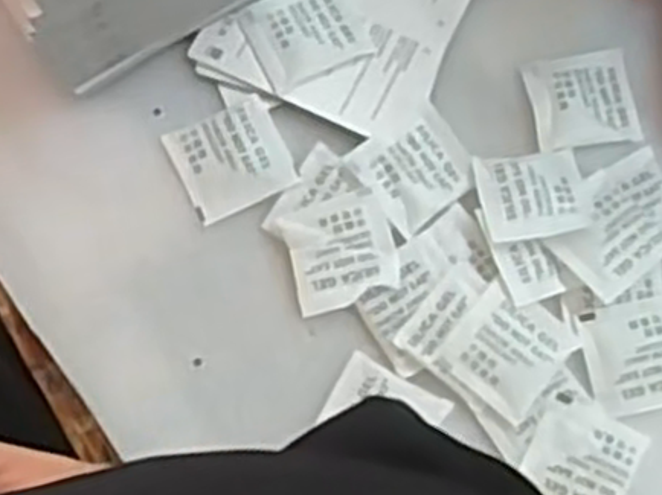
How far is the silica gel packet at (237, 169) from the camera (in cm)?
40.6
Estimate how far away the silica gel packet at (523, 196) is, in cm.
40.1
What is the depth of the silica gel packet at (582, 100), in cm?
42.3
